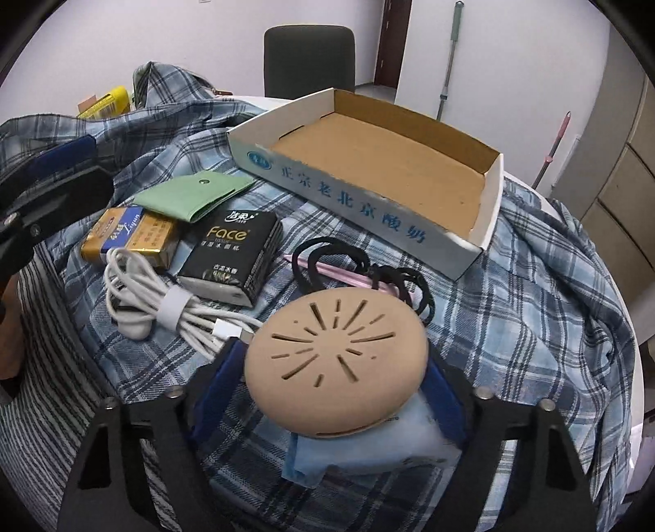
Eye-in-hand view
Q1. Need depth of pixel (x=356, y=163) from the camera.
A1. roughly 9.5 in

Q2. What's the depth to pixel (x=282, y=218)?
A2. roughly 7.7 in

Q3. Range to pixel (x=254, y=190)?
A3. roughly 8.5 in

